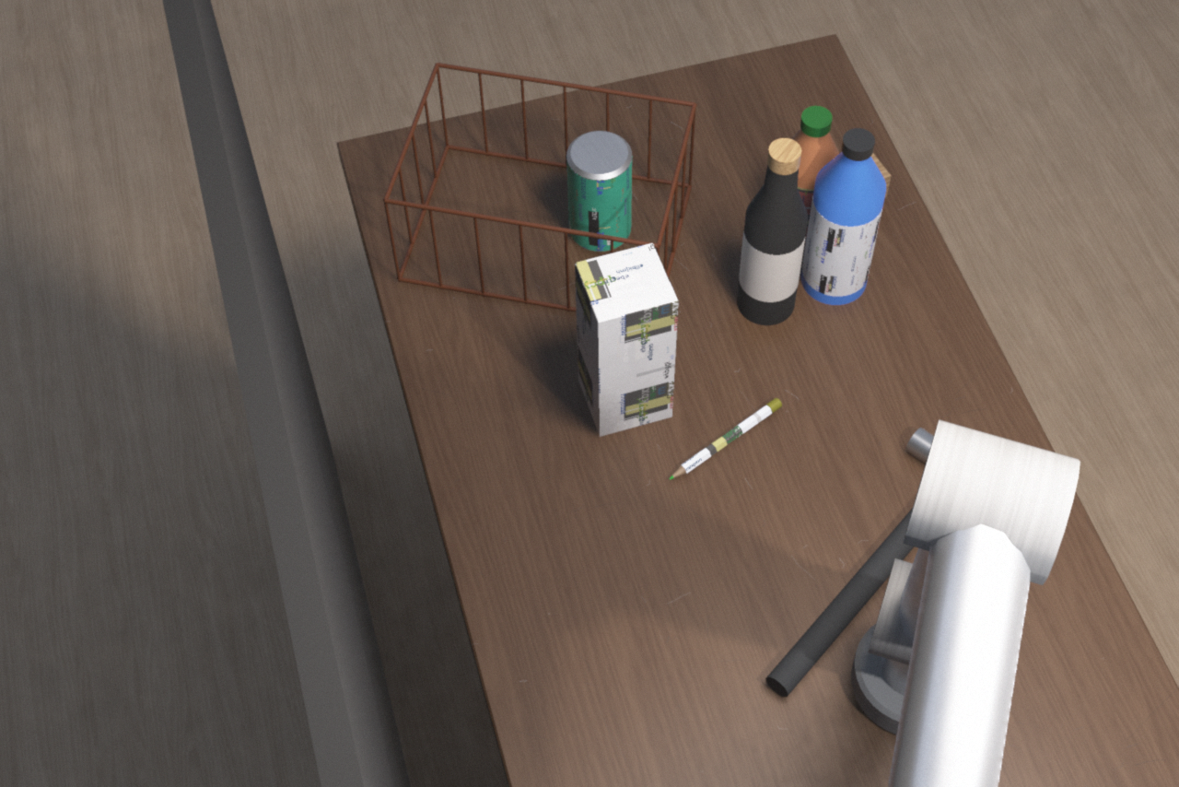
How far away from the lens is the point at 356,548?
7.295ft

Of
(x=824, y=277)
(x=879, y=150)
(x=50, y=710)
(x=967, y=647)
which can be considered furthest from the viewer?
(x=50, y=710)

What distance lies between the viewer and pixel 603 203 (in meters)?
1.660

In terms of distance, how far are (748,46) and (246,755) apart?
56.11 inches

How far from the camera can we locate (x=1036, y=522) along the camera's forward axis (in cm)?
97.2

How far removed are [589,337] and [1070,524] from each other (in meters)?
0.487

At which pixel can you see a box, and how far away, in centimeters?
[625,338], 147.8 centimeters

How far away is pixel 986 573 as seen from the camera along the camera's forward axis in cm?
97.1

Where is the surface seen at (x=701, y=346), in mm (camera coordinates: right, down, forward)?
(114, -47, 1661)

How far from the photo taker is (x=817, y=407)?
5.308 feet

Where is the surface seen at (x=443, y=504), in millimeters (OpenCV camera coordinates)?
(-139, 106, 1562)

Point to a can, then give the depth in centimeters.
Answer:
(600,188), 164.1 centimeters

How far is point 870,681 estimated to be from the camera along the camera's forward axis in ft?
4.653

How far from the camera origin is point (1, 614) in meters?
2.175

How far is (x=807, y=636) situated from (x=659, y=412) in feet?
0.900

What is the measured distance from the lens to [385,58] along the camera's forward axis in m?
2.740

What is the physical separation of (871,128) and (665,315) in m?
0.488

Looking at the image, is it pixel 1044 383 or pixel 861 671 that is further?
pixel 1044 383
